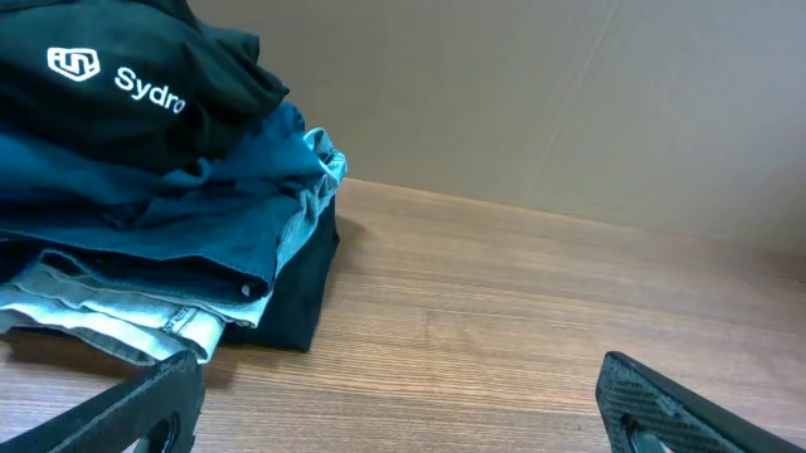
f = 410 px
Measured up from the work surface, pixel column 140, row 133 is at 154 mm.
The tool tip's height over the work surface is 177 mm.
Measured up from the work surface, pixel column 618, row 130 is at 150 mm.
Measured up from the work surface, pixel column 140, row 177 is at 121 mm.
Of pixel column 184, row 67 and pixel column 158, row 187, pixel column 184, row 67 is higher.
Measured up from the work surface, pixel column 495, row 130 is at 113 mm.
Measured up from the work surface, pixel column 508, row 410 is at 0 mm.
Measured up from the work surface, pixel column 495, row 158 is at 71 mm.
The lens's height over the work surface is 251 mm.
